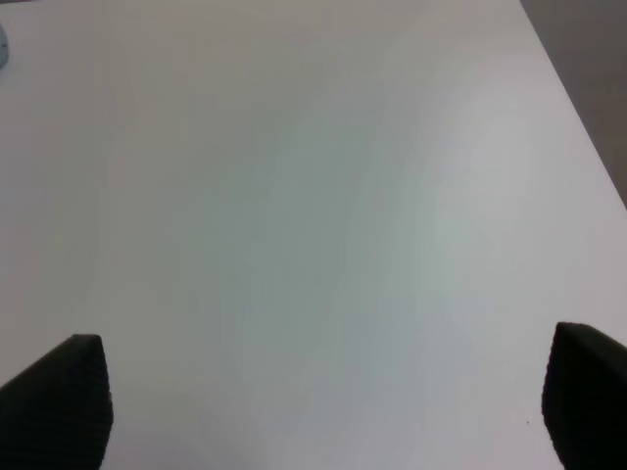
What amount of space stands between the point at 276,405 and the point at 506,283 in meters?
0.180

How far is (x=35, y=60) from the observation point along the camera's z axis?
1.772ft

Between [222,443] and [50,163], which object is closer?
[222,443]

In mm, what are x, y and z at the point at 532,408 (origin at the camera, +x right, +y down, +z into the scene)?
(135, 104, 364)

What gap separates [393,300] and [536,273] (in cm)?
10.5

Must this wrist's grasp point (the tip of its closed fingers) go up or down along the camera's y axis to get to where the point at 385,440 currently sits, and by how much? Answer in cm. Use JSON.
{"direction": "down", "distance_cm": 8.9}

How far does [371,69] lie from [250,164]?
0.516ft

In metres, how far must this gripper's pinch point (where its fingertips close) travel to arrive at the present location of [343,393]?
0.255

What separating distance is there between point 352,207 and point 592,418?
348 mm

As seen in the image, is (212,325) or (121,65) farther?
(121,65)

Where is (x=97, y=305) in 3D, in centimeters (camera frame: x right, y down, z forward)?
(-14.2, 4.4, 39.6)

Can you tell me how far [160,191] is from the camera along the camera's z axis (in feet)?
1.485

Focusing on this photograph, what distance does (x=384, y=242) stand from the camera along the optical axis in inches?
16.99

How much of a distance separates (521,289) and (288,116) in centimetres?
23.5

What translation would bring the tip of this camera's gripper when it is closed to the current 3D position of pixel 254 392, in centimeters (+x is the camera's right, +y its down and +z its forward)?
(-4.0, 6.4, 24.5)

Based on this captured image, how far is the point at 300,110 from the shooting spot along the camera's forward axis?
0.508 metres

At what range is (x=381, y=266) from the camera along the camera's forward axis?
0.419 metres

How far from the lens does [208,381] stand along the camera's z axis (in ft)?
1.208

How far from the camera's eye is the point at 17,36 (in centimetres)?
56.0

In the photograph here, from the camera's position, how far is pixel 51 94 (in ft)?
1.686

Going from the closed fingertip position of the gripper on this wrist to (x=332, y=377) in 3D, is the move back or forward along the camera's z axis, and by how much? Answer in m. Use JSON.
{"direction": "forward", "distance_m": 0.252}

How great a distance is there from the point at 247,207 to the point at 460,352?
186 mm

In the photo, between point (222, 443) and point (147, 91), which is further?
point (147, 91)

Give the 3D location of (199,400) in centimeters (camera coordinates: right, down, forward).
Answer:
(-6.8, 9.9, 36.1)

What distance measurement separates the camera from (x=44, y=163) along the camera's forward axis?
18.38 inches
